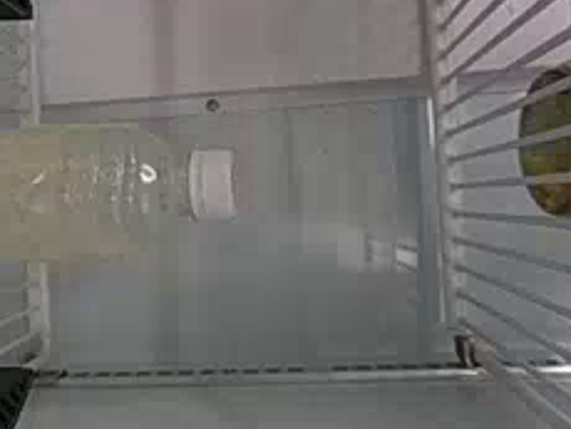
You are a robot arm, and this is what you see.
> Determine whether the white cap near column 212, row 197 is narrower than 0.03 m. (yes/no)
Yes
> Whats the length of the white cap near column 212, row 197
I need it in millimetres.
Somewhere around 29 mm.
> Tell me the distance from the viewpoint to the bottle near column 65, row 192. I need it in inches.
About 8.6 in.
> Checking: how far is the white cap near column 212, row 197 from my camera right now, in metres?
That's 0.225 m.
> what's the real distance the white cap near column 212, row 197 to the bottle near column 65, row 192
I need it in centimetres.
It comes to 6.0 cm.
